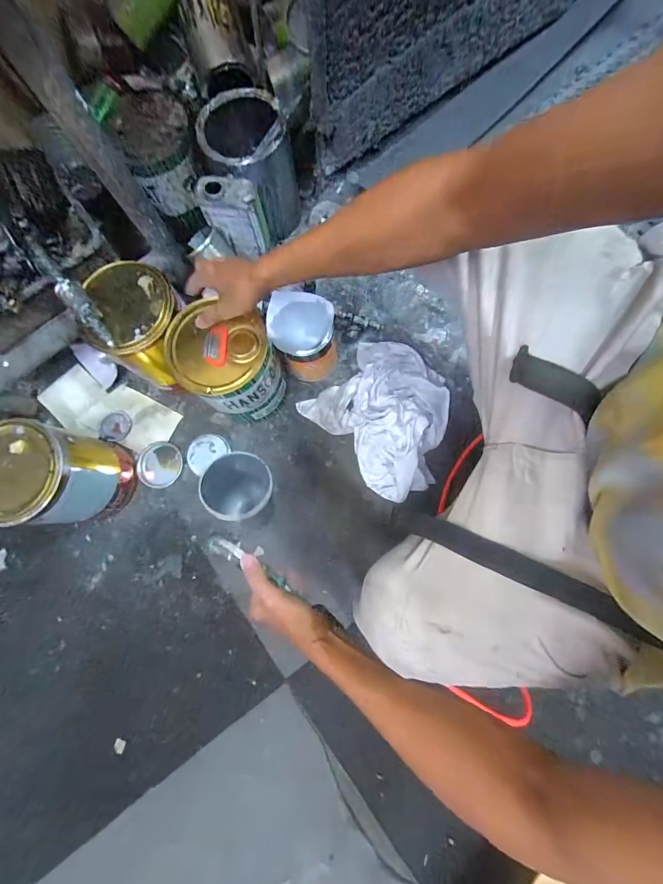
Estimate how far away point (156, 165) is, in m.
0.656
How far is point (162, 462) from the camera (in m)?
0.736
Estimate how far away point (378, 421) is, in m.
0.645
